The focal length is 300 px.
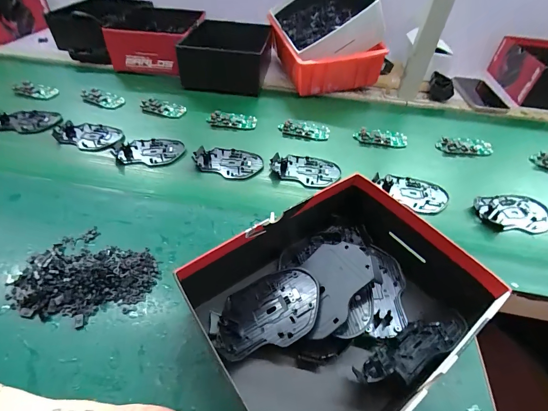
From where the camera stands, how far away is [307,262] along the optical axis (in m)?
0.329

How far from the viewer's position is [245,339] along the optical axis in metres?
0.298

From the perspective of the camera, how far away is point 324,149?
0.579 m

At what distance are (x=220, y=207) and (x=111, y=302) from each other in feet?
0.600

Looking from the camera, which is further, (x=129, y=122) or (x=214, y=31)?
(x=214, y=31)

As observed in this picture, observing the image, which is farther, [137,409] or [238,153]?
[238,153]

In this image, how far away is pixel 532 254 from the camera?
41.3cm

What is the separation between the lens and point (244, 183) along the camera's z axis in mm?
486

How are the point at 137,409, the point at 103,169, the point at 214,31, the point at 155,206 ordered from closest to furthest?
1. the point at 137,409
2. the point at 155,206
3. the point at 103,169
4. the point at 214,31

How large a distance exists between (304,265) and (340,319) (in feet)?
0.220

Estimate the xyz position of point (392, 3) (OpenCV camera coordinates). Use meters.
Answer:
(0.397, -0.677, 1.010)

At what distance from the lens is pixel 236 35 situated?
0.835 meters

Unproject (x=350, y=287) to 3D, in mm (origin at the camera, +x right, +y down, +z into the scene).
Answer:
(75, 80, 295)

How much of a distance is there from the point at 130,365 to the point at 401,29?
132.2cm

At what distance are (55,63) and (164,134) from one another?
0.457 meters

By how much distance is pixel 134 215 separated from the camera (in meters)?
0.421

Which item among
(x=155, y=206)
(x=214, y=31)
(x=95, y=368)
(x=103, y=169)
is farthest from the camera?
(x=214, y=31)

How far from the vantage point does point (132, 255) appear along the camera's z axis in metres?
0.366

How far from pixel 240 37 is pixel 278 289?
78.1cm

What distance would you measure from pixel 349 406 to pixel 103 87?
74.2cm

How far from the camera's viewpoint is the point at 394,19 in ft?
3.572

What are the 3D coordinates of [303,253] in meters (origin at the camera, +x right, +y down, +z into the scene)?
(0.035, 0.057, 0.357)

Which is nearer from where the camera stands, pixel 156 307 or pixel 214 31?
pixel 156 307
